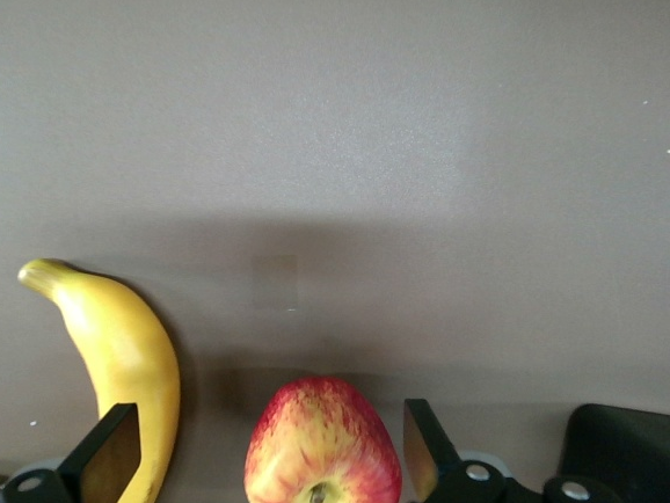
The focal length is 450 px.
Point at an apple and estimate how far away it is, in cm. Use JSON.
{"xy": [320, 451], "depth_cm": 18.4}
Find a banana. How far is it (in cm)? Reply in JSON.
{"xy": [119, 337], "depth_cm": 21.1}
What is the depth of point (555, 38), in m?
0.22
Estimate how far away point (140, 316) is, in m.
0.22
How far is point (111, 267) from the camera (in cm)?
23.7
